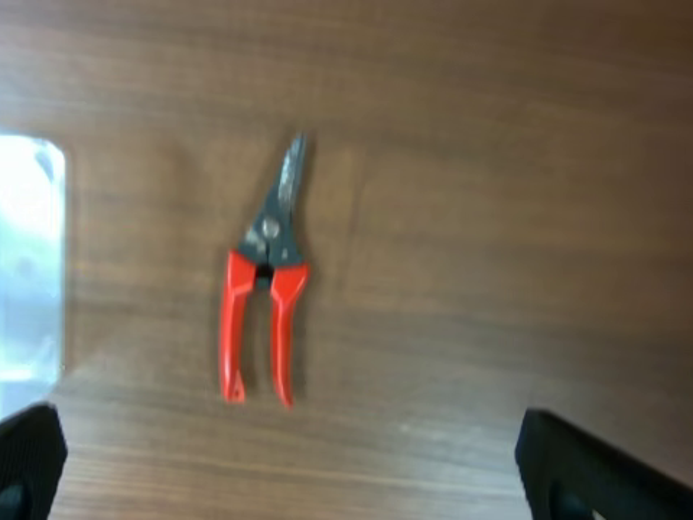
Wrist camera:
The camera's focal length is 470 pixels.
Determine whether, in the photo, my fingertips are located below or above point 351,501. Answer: above
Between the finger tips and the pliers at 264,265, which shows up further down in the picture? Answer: the finger tips
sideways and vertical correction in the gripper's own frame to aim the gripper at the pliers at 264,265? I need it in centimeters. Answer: left by 1.8; down by 5.5
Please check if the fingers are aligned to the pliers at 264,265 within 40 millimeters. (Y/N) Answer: N
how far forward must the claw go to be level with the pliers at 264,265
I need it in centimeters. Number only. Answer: 19.4
